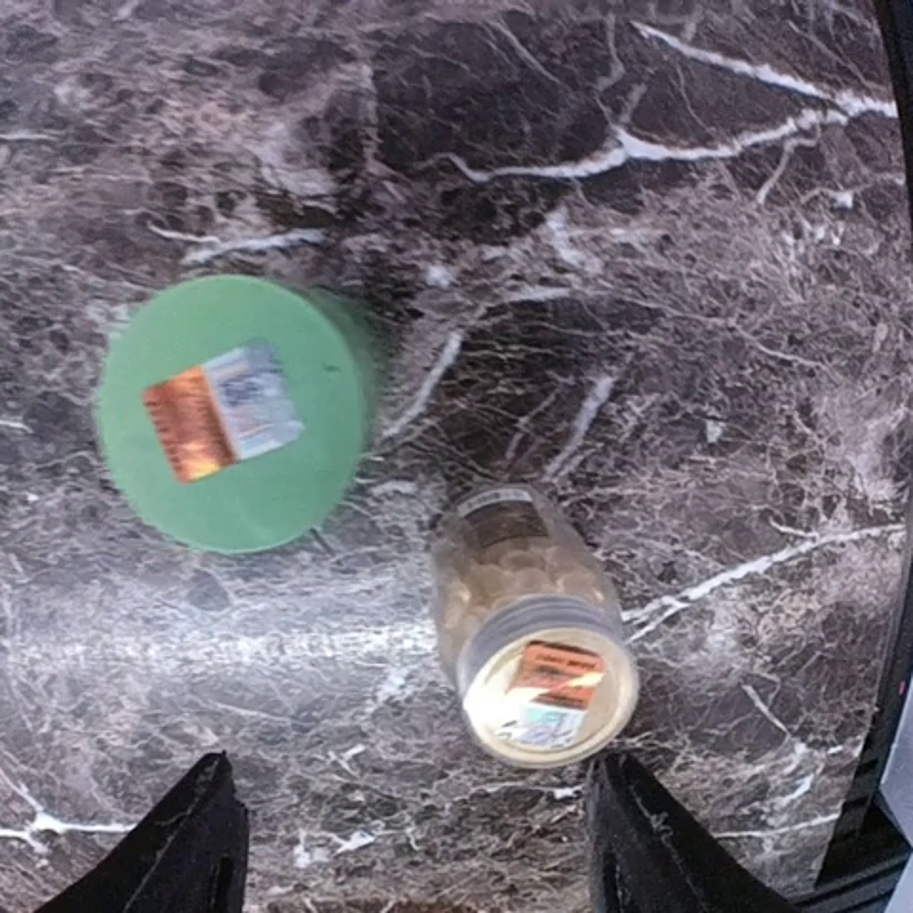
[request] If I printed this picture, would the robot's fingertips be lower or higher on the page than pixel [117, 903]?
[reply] Higher.
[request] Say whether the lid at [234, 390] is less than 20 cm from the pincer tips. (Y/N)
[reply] Y.
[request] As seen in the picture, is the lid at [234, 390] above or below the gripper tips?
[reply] Above.
